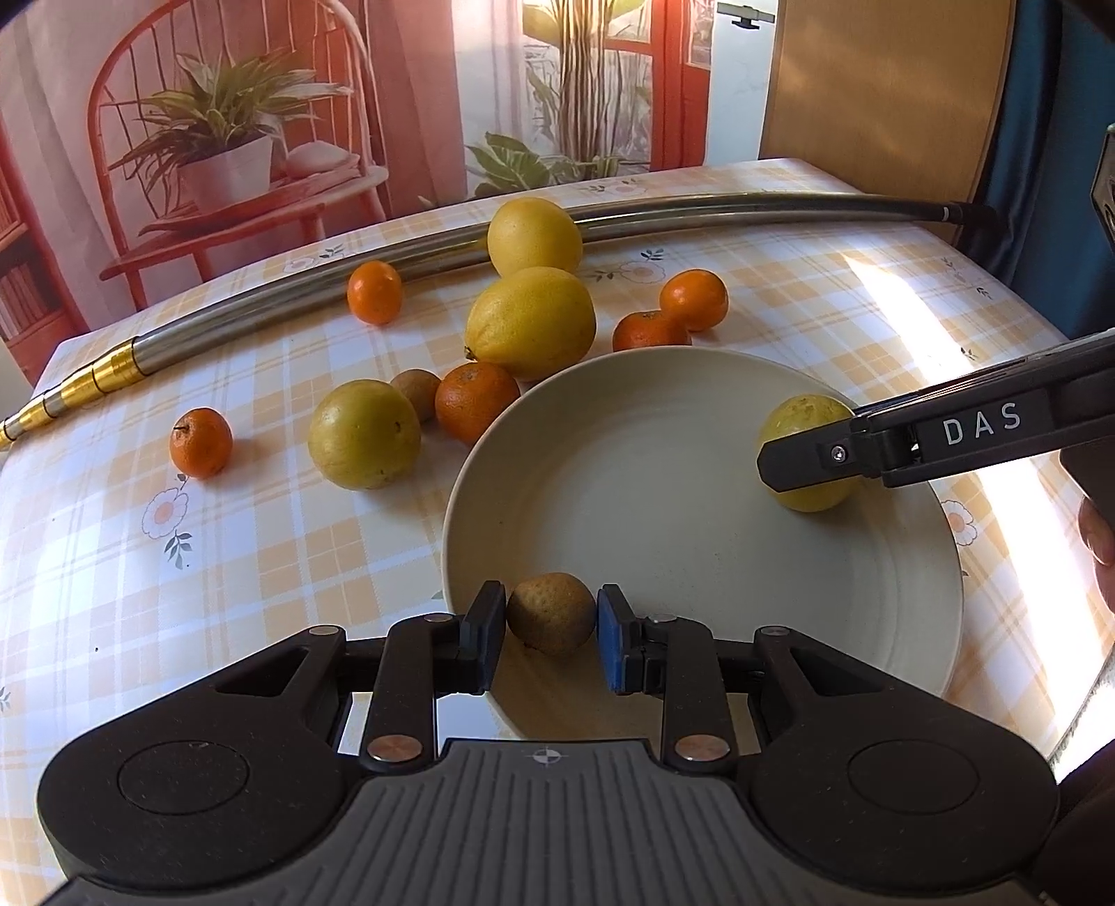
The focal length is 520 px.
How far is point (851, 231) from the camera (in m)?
0.389
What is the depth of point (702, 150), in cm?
70.2
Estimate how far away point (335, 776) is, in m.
0.052
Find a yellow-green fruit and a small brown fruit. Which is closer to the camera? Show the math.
Yellow-green fruit: at (364, 434), depth ≈ 19.0 cm
Small brown fruit: at (551, 612), depth ≈ 13.9 cm
Comparison: 13.9 < 19.0
Closer: small brown fruit
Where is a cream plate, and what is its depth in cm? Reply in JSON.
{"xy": [663, 488], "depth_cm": 20.9}
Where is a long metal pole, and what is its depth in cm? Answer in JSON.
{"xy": [697, 212], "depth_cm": 35.5}
